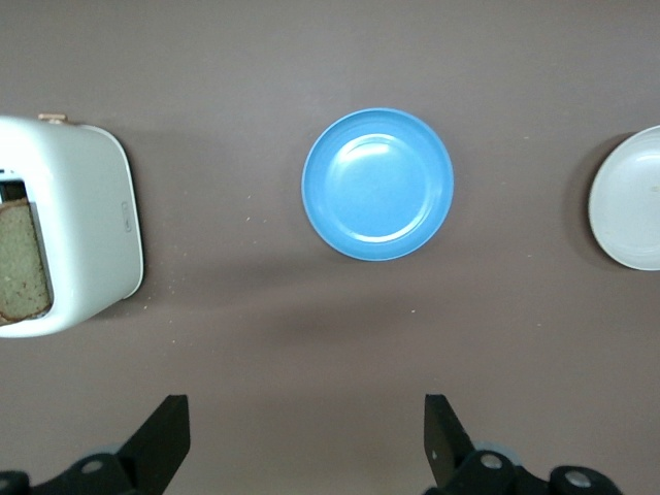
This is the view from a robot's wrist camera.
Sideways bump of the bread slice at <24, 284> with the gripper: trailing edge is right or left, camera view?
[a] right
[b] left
a
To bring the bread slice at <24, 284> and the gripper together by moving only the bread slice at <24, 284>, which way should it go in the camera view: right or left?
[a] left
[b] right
b
